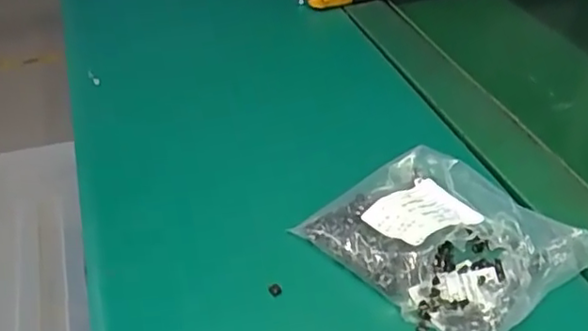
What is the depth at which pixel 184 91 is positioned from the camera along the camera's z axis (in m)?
1.065

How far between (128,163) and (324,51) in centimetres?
46.3

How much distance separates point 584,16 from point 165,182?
754 mm

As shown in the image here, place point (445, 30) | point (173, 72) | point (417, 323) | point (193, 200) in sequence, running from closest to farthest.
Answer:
1. point (417, 323)
2. point (445, 30)
3. point (173, 72)
4. point (193, 200)

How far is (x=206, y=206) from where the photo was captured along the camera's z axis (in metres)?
1.204

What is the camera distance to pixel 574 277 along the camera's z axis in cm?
40.4

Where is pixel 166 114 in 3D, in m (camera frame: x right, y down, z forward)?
(-0.230, -0.092, 1.116)

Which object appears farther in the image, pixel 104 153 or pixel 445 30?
pixel 104 153

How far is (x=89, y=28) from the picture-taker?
95.9cm

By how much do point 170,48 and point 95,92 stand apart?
159mm

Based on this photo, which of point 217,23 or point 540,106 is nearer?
point 217,23

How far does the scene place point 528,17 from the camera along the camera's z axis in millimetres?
857

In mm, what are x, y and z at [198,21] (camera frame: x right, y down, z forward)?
(-138, -210, 905)

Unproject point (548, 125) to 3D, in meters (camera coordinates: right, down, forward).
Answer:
(0.426, -0.067, 1.072)

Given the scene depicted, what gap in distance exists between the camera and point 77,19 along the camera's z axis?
93.3cm

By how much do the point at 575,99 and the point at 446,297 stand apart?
73.7 cm

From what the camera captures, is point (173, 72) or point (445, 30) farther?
point (173, 72)

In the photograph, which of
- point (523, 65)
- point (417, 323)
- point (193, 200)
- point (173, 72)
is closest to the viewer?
point (417, 323)

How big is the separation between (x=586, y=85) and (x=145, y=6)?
68.5cm

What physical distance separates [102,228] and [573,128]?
87.8cm

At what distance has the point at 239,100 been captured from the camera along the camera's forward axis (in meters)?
0.992

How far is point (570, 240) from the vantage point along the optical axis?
40.6 centimetres

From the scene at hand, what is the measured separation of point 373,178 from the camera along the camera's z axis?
1.485 ft
